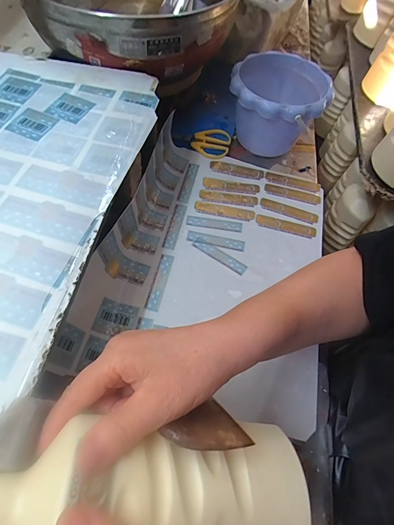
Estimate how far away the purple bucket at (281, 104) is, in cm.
53.8
